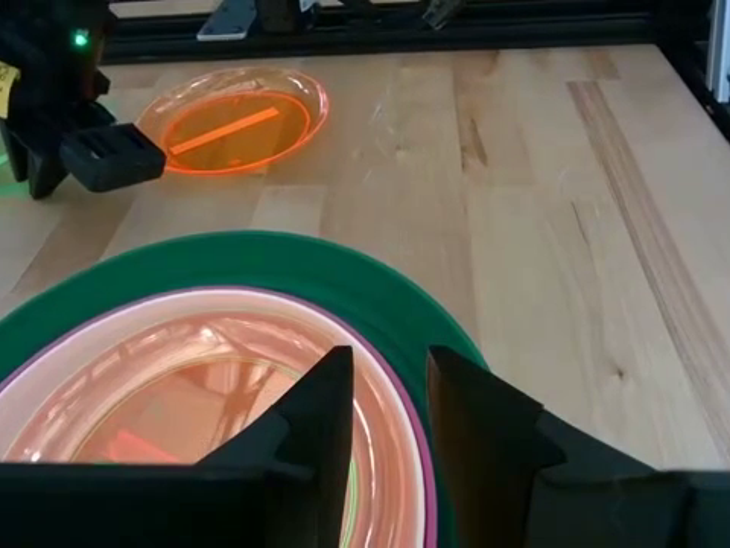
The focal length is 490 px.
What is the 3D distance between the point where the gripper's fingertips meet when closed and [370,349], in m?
0.106

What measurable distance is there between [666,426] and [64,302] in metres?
0.289

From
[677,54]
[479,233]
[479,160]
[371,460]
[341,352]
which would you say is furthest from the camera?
[677,54]

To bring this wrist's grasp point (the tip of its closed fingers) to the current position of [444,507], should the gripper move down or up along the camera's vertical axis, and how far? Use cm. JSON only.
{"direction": "down", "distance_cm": 6.5}

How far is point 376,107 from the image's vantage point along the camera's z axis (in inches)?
16.63

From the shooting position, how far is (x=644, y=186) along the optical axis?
0.336 m

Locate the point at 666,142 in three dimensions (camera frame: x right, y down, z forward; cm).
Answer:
(22.1, -9.6, 36.9)

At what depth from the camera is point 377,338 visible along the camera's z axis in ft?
0.757

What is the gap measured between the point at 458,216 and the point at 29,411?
25.7 cm

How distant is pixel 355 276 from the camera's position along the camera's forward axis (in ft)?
0.803

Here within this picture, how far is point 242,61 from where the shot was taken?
490 mm

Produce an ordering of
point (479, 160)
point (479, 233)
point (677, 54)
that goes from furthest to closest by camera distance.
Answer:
point (677, 54), point (479, 160), point (479, 233)

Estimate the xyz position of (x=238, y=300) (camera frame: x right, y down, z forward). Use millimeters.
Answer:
(-61, 13, 232)

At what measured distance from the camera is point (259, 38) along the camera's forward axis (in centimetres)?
48.6

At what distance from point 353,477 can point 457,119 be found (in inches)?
11.97

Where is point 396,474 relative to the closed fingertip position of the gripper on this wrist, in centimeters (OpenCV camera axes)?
(0.7, 5.5, 7.5)

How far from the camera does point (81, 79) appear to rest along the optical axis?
0.291 metres

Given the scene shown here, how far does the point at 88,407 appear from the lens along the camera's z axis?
0.209m

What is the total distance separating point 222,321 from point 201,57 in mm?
372

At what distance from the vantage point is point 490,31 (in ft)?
1.553

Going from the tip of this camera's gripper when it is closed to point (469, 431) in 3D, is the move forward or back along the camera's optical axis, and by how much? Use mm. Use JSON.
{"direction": "back", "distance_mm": 31}

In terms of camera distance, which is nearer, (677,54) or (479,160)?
(479,160)

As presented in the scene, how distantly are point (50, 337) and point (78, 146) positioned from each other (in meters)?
0.122

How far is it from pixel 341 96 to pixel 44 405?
33.8cm

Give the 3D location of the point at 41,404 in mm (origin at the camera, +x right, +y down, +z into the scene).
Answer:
(-139, 56, 202)

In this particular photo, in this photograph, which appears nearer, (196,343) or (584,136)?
(196,343)

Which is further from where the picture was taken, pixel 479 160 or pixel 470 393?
pixel 479 160
